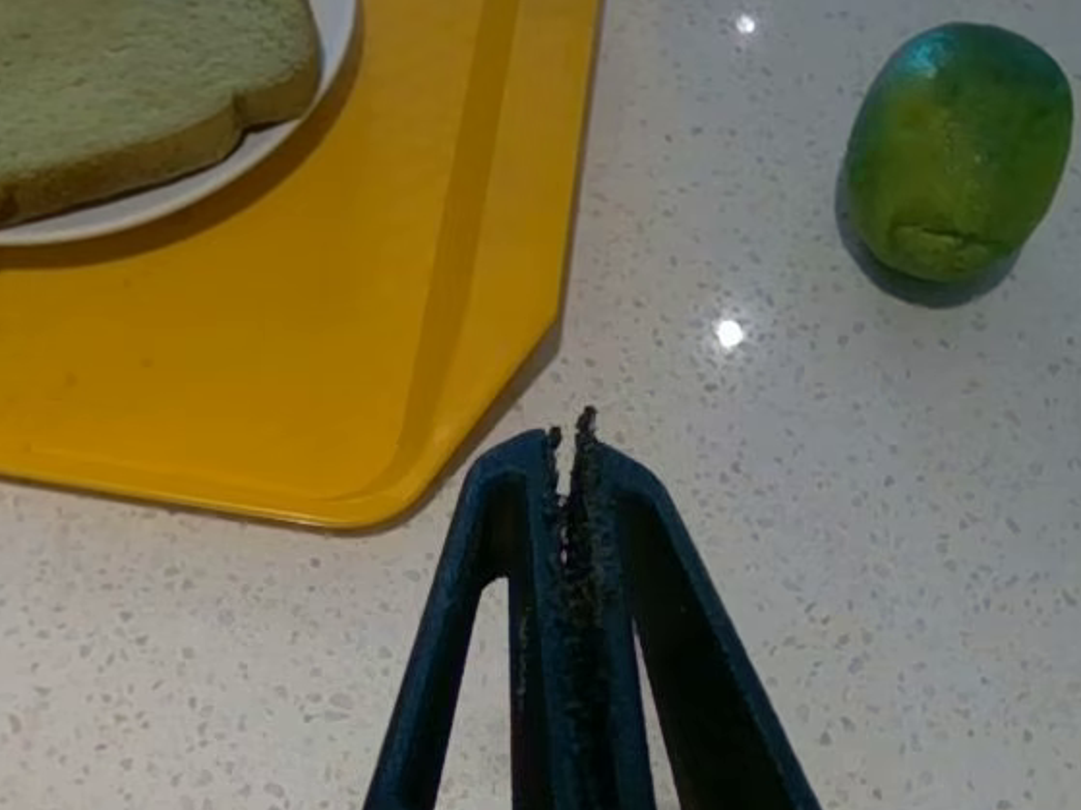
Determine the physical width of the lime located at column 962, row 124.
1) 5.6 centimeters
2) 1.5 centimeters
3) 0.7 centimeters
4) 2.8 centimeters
1) 5.6 centimeters
